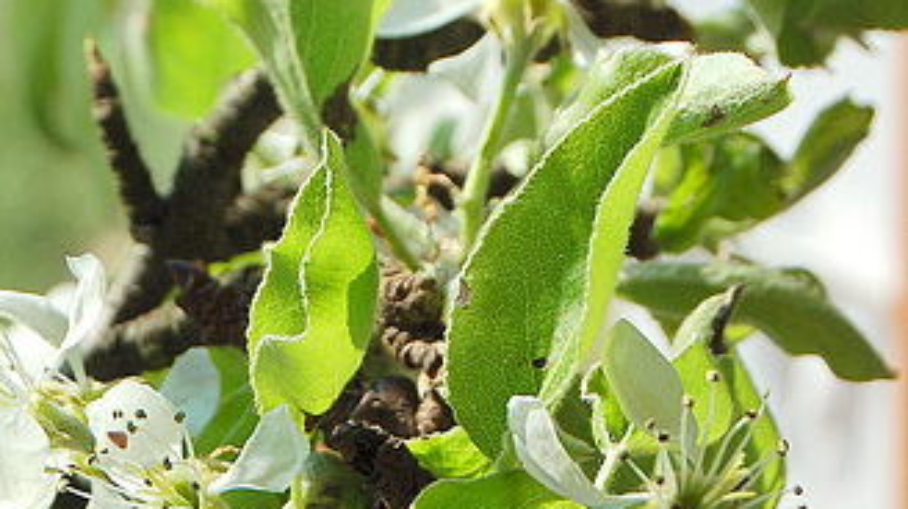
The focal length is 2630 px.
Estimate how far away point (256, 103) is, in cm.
34.6
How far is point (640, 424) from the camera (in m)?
0.262
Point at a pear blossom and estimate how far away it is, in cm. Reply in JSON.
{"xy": [23, 394], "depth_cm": 28.7}
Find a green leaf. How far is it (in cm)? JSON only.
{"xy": [555, 258], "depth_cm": 26.5}
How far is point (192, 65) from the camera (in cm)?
42.6
